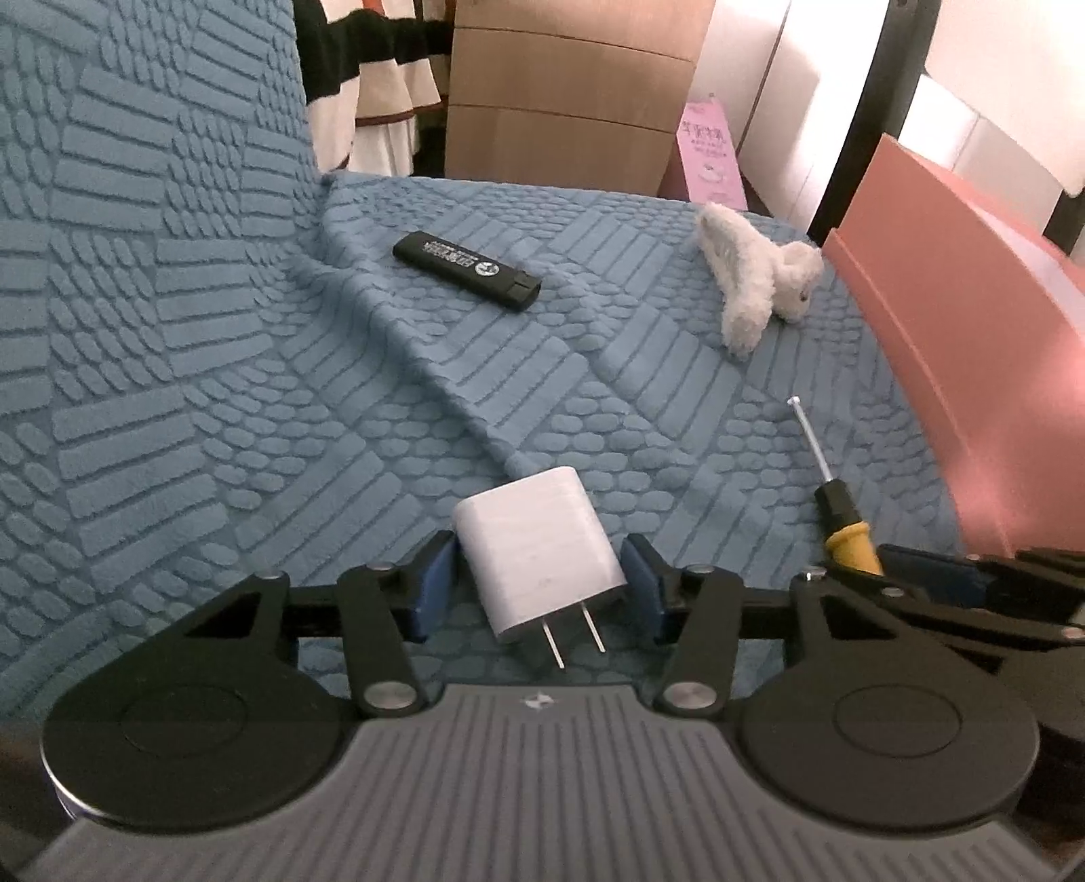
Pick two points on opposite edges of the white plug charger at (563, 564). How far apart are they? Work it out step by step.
Physical span ≈ 4.0 cm
Edge pixels: (479, 597), (611, 546)
Span in pixels = √((611 - 479)² + (597 - 546)²) = 142 px
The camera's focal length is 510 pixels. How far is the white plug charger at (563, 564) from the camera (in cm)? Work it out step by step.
Distance from the camera = focal length · physical span / span in pixels = 510 · 4.0 / 142 = 14.4 cm
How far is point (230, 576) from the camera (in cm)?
14.7
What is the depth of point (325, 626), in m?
0.089
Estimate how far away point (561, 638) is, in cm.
15.0
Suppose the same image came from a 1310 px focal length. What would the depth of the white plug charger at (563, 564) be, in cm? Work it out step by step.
Distance from the camera = focal length · physical span / span in pixels = 1310 · 4.0 / 142 = 36.9 cm
